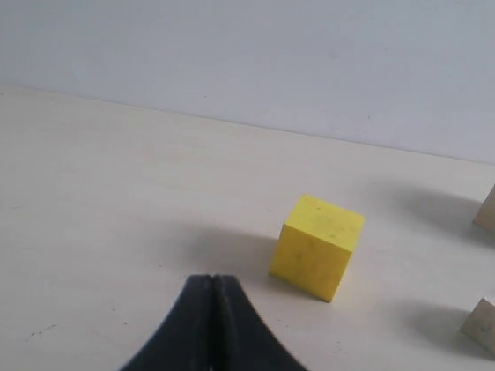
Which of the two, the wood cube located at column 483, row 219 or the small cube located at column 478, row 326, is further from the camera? wood cube
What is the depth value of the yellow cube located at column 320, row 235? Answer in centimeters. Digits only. 36.1
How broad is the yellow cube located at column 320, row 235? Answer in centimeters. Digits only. 5.8
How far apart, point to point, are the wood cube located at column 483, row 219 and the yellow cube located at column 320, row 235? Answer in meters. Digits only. 0.292
